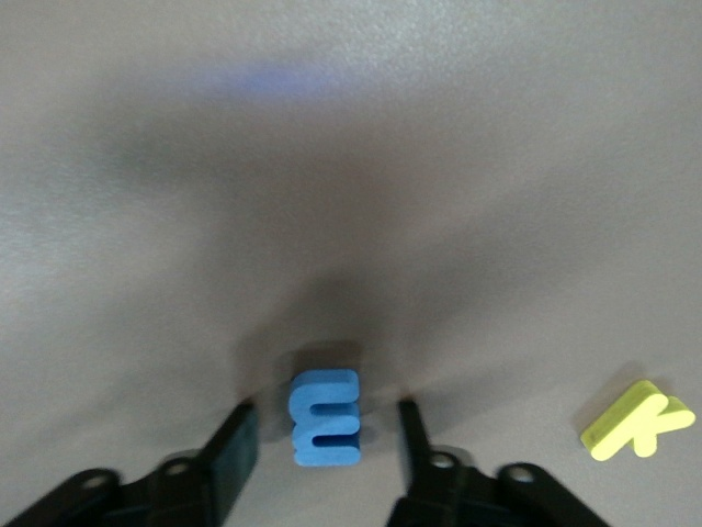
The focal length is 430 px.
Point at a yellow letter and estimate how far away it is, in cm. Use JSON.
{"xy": [636, 419], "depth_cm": 14.4}
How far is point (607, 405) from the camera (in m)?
0.15
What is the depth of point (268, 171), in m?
0.12
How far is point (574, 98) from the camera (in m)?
0.11
